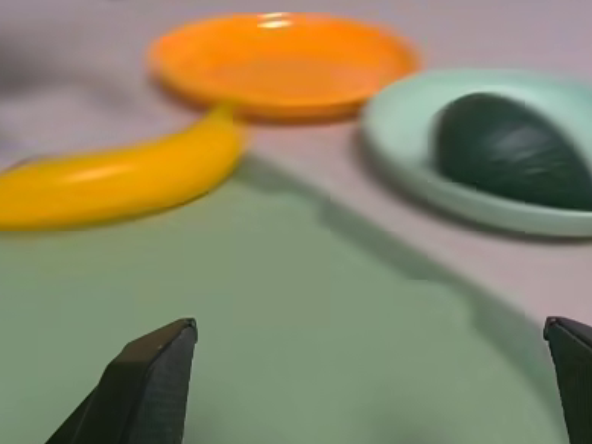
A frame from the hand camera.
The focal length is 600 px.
1. If the banana and the avocado were accidentally swapped, on which side of the avocado would the banana then be, left or right?
right
2. Suppose the banana stays put and the avocado gets nudged away from it. Seen from the camera, does the avocado slide right or left?
right
